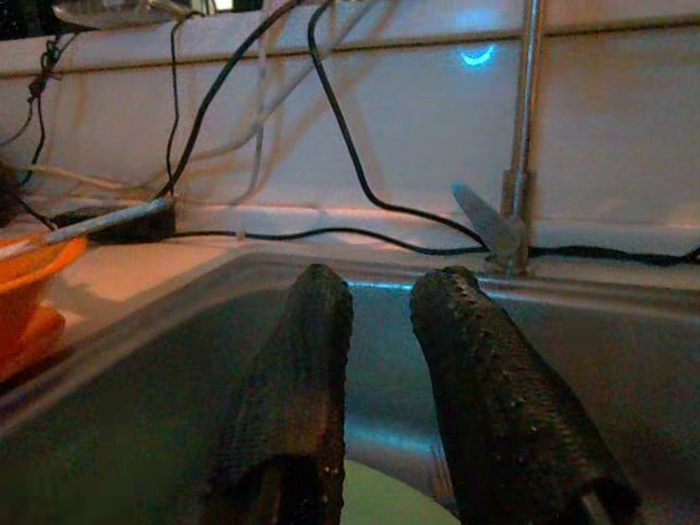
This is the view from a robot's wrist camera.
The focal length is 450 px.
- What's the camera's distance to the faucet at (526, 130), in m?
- 0.35 m
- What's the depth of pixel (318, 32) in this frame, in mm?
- 399 mm
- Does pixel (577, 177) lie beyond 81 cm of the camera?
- no
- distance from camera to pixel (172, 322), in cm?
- 34 cm
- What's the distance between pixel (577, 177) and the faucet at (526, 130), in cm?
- 9 cm
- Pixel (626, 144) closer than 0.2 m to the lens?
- no
